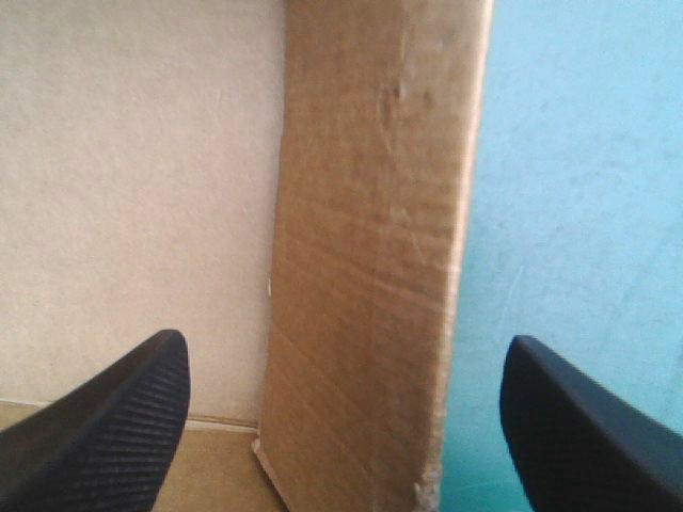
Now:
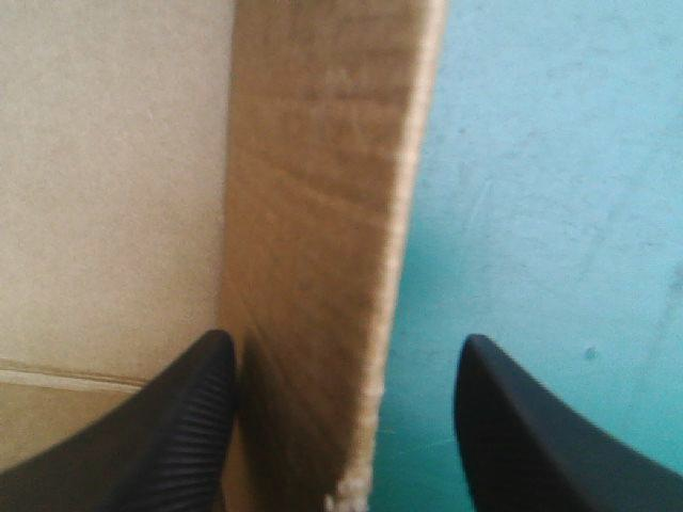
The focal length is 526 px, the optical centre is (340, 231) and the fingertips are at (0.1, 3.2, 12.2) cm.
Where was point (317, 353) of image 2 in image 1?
[394, 392]
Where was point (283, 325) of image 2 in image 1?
[359, 374]
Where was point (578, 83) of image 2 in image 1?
[597, 188]
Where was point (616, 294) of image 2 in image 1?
[632, 363]
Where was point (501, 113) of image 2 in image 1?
[532, 211]
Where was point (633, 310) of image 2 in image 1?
[646, 377]
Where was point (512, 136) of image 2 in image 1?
[542, 229]
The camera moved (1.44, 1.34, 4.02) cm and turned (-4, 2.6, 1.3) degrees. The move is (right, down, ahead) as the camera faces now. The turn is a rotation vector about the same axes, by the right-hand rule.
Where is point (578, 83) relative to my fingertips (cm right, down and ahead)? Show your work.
Match in image 1: (597, 188)
Lens distortion: small
With the camera's turn undone = (597, 188) rotated by (4, -2.6, -1.3) degrees = (569, 147)
Disparity in y = 147 - 83 = 64 px
Pixels from centre = 147 - 231 = -84 px
Depth = (focal length * move down - pixels from centre * move ahead) / disparity = (526 * 1.34 - (-84) * 4.02) / 64 = (704.84 - (-337.68)) / 64 = 1042.52 / 64 = 16.3 cm
Right of the camera = (x - centre x) * depth / focal length = (578 - 340) * 16.3 / 526 = 7.4 cm
Down from the camera = (y - centre y) * depth / focal length = (83 - 231) * 16.3 / 526 = -4.6 cm
From the fingertips = (right, down, depth) - fingertips = (7.4, -4.6, 16.3) - (0.1, 3.2, 12.2) = (7.3, -7.8, 4.1) cm
Between the fingers? no
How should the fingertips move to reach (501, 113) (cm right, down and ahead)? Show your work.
Match in image 1: (532, 211)
Lens distortion: small
With the camera's turn undone = (532, 211) rotated by (4, -2.6, -1.3) degrees = (505, 171)
Disparity in y = 171 - 113 = 58 px
Pixels from centre = 171 - 231 = -60 px
Depth = (focal length * move down - pixels from centre * move ahead) / disparity = (526 * 1.34 - (-60) * 4.02) / 58 = (704.84 - (-241.2)) / 58 = 946.04 / 58 = 16.3 cm
Right of the camera = (x - centre x) * depth / focal length = (501 - 340) * 16.3 / 526 = 5.0 cm
Down from the camera = (y - centre y) * depth / focal length = (113 - 231) * 16.3 / 526 = -3.7 cm
From the fingertips = (right, down, depth) - fingertips = (5.0, -3.7, 16.3) - (0.1, 3.2, 12.2) = (4.9, -6.9, 4.1) cm
Between the fingers? no
